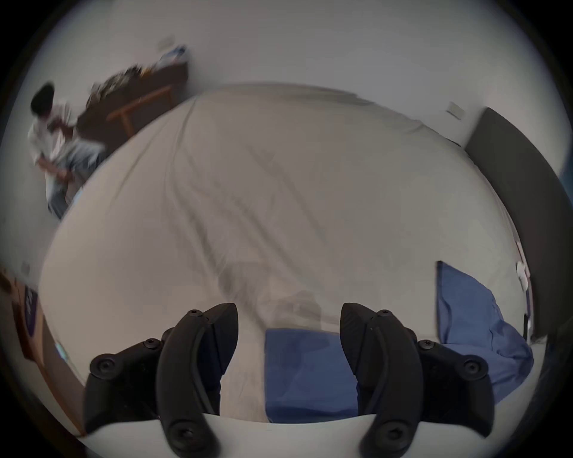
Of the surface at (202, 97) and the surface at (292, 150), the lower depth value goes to the surface at (292, 150).
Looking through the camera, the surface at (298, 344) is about 147 millimeters away.
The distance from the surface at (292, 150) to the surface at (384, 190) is 207 millimeters.
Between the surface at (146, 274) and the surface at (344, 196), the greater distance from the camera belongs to the surface at (344, 196).
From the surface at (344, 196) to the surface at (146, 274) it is 320 millimeters.
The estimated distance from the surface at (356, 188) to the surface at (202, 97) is 907 millimeters.
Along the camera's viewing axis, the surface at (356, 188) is 284 millimeters out.
